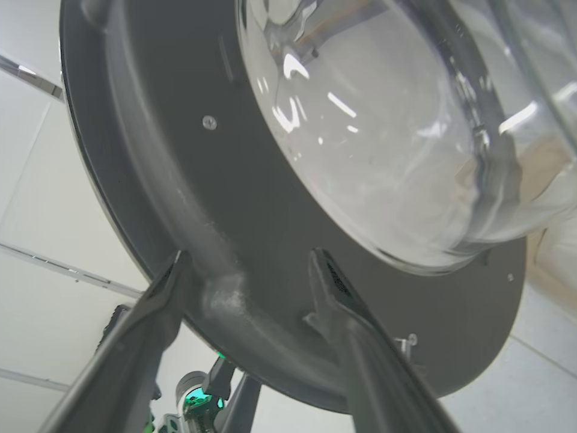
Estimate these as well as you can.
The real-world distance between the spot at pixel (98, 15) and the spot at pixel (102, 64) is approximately 0.9 in.
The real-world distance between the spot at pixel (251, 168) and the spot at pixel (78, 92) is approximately 2.8 in.
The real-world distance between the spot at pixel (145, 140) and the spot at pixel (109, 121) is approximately 0.6 in.
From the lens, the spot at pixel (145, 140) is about 4.1 in away.
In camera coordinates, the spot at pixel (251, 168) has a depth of 5.0 in.
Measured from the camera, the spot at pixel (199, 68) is 4.7 in away.
